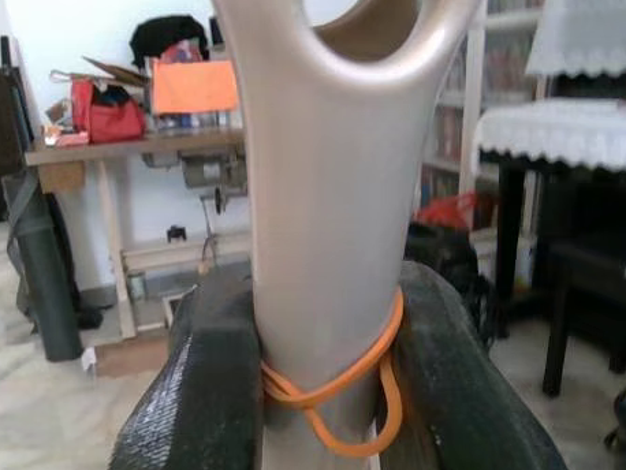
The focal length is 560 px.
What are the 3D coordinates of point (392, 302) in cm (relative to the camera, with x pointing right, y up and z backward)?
(1.0, -0.9, -7.5)

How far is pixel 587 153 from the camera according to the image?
4.431 feet

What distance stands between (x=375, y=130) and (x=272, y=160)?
12mm

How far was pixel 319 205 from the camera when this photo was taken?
0.064 meters

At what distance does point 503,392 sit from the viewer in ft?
0.211

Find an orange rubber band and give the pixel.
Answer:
(341, 383)

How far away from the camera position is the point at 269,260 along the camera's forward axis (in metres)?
0.070

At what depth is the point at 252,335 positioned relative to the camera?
0.075 meters

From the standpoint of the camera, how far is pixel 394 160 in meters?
0.065

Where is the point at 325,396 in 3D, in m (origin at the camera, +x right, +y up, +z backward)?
(0.002, -0.021, -0.073)

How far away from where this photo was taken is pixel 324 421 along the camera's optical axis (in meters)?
0.077

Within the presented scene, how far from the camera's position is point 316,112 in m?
0.061

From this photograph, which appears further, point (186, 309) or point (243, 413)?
point (186, 309)

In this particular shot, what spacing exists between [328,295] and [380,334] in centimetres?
1.1

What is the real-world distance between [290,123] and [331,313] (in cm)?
2.4
